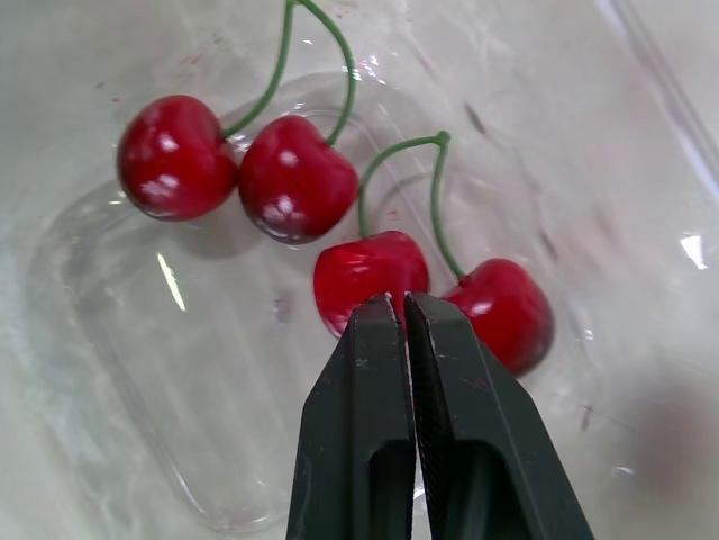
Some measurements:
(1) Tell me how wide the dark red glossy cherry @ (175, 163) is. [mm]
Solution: 29 mm
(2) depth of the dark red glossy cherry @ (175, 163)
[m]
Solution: 0.111 m
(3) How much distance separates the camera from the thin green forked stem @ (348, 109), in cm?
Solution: 13.0 cm
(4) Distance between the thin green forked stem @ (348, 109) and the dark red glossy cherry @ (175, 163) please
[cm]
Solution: 5.1 cm
